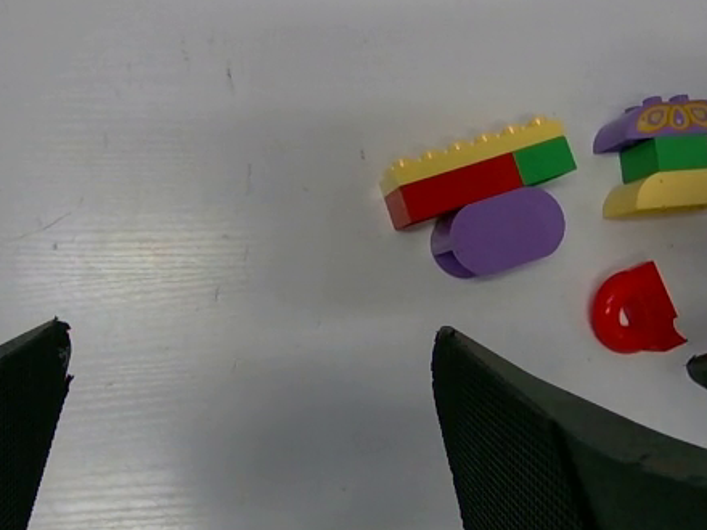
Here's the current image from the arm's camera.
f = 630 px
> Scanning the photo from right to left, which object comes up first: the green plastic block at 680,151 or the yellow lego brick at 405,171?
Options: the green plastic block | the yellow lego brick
the green plastic block
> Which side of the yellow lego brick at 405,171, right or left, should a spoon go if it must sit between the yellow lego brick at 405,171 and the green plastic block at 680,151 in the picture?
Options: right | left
right
